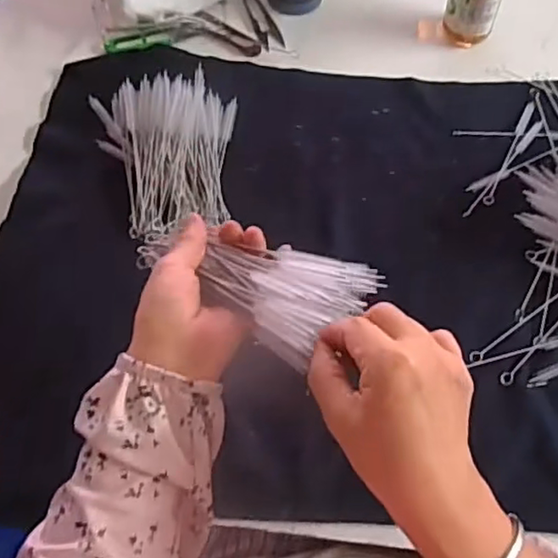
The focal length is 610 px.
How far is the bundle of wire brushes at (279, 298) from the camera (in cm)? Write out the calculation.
Edge pixels: (210, 239), (322, 331)
Real size ≈ 9.6 cm
Apparent size = √((322 − 210)² + (331 − 239)²) = 145 px
Depth = focal length × real size ÷ apparent size = 610 × 9.6 ÷ 145 = 40.4 cm
